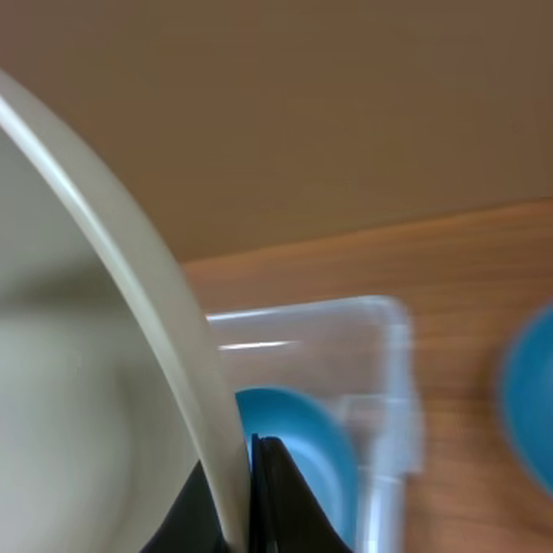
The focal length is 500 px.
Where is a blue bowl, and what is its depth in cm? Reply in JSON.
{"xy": [281, 413], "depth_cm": 45.0}
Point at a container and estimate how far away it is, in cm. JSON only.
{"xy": [326, 347], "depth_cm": 43.0}
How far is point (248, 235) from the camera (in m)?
0.679
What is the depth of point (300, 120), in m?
0.519
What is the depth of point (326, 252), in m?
0.632
